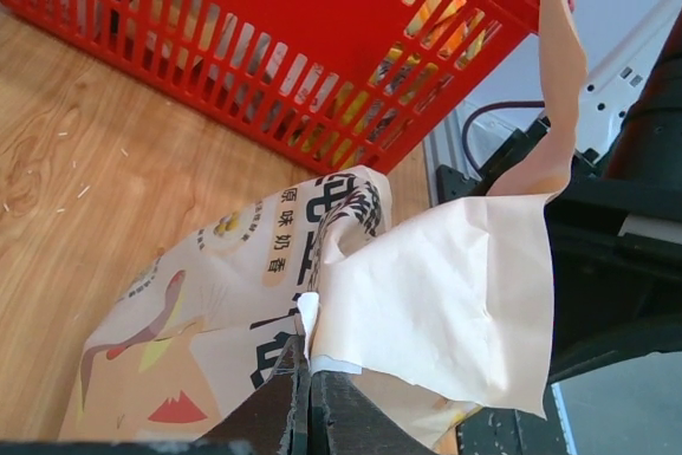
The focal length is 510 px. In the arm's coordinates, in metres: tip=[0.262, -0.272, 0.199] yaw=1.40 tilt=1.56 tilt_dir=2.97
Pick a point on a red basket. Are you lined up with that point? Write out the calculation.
Red basket: at (335, 77)
Spot straight below the gripper: (309, 348)
Error right in the picture ≈ 0.056 m
Error up in the picture ≈ 0.330 m
Picture right, in the arm's axes = (cos(yaw), sin(yaw)) = (cos(1.40), sin(1.40)) = (0.170, 0.985)
Picture up, in the arm's axes = (-sin(yaw), cos(yaw)) = (-0.985, 0.170)
Move = error right × picture right + error up × picture up = 0.056 × (0.170, 0.985) + 0.330 × (-0.985, 0.170) = (-0.316, 0.111) m
Goal = tip + move = (0.262, -0.272) + (-0.316, 0.111) = (-0.054, -0.161) m
Length of the move = √((-0.316)² + 0.111²) = 0.335 m
Lined up (within 0.02 m)? 0.335 ≥ 0.02, so no
